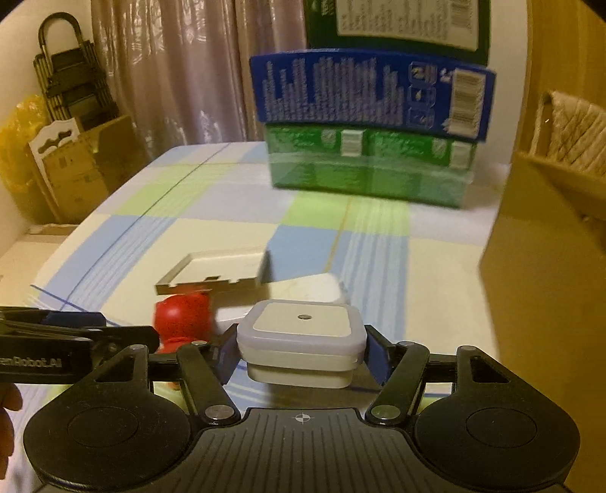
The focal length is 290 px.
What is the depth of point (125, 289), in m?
0.262
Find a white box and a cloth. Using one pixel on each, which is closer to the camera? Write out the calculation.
White box: at (301, 347), depth ≈ 10.8 cm
Cloth: at (227, 212), depth ≈ 35.1 cm
Comparison: 10.8 < 35.1
Closer to the camera: white box
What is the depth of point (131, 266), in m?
0.289
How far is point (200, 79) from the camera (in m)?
1.162
